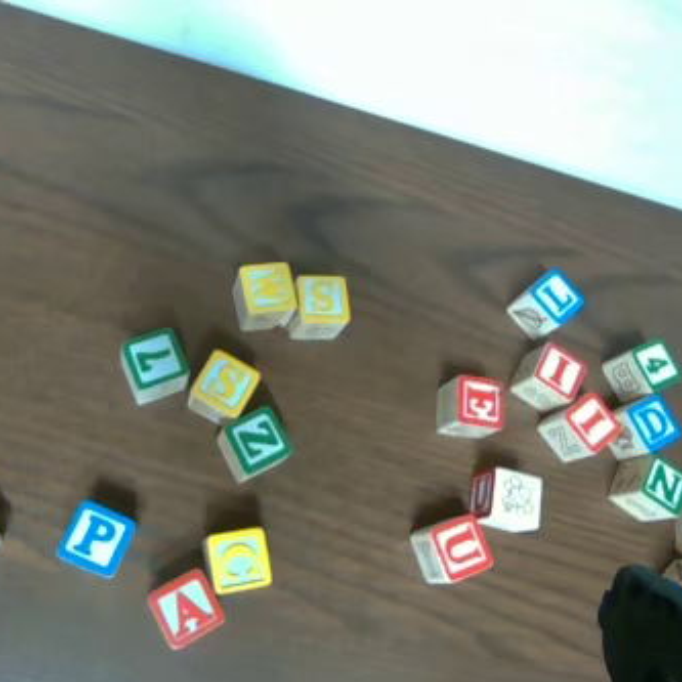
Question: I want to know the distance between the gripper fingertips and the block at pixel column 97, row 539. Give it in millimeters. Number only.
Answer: 257

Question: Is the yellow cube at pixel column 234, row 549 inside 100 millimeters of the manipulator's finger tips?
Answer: No.

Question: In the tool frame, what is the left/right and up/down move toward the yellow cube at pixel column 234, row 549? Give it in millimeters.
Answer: 22 to the left and 162 down

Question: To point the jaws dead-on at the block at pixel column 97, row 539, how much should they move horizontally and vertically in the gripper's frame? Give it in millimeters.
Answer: 90 to the left and 150 down

